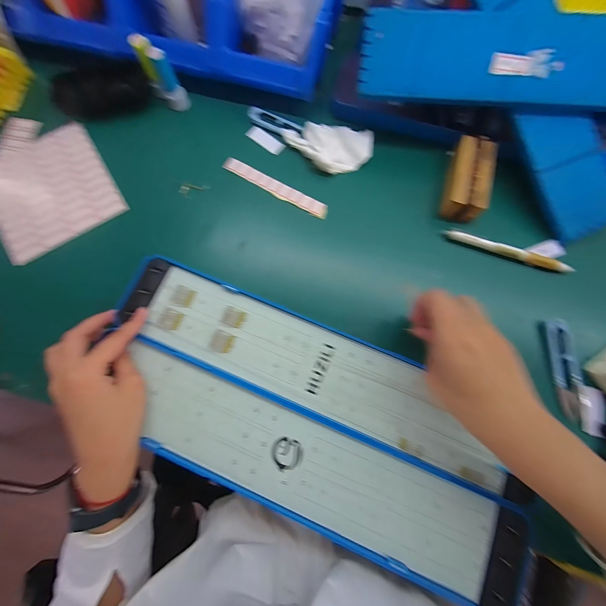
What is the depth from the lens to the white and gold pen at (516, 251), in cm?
29.9
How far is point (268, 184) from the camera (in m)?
0.321
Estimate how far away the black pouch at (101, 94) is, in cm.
32.2
